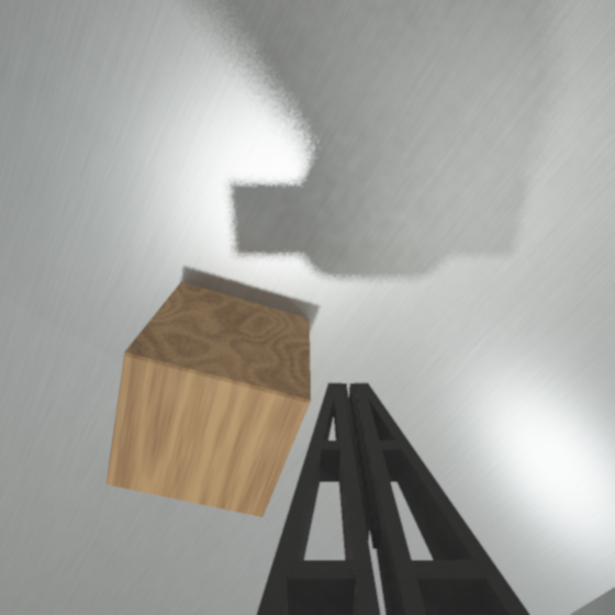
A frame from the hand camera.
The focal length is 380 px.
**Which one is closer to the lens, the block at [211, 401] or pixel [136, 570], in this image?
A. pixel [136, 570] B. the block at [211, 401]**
B. the block at [211, 401]

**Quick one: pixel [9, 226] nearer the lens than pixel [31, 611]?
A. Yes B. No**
A. Yes

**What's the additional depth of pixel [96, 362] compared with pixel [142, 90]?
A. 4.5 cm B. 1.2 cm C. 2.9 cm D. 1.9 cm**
A. 4.5 cm

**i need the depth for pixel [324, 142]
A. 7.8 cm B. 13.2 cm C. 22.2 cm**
B. 13.2 cm

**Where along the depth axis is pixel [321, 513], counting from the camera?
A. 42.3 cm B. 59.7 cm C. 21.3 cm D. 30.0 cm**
C. 21.3 cm

